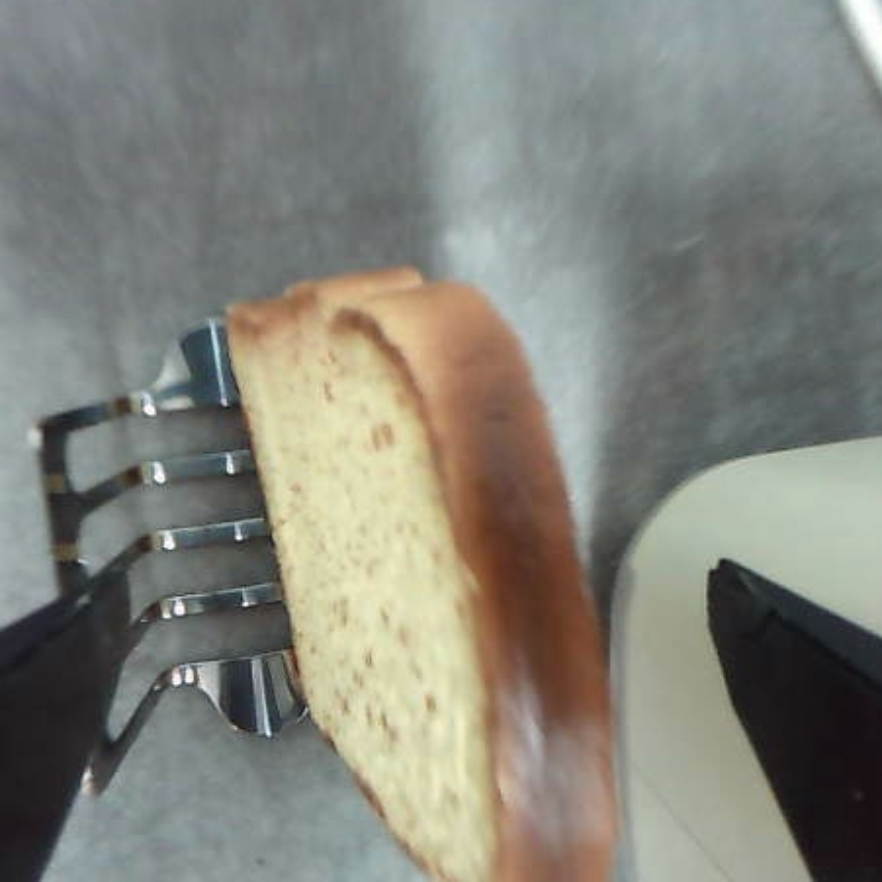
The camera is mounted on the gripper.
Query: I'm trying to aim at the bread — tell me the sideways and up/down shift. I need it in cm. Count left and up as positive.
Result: (-0.5, -0.6)
